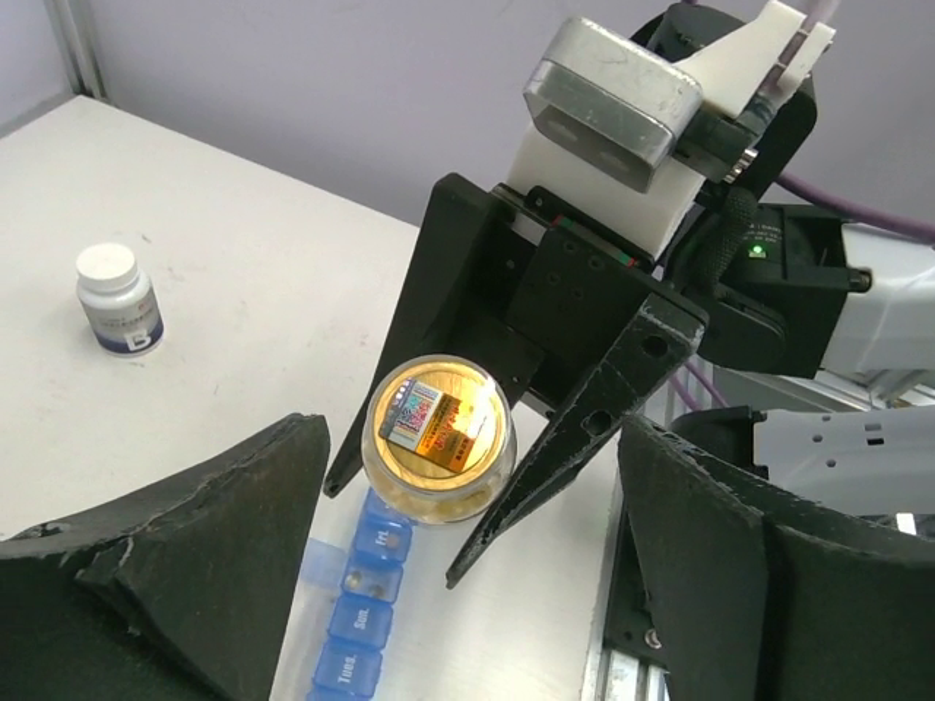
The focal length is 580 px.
1. How far does the arm still need to advance before the fingertips are even with the small white-capped bottle at (114, 291)?
[a] 10.6 centimeters [b] 45.5 centimeters [c] 5.1 centimeters [d] 22.0 centimeters
d
2. Compute the depth of the jar at (440, 437) in camera coordinates.
[a] 16.2 centimeters [b] 3.4 centimeters [c] 7.4 centimeters [d] 1.6 centimeters
a
3. Which direction, left or right, aligns the end effector with the small white-capped bottle at (114, 291)?
[a] right [b] left
b
4. side-to-side offset of the jar at (440, 437) from fingertips
0.8 centimeters left
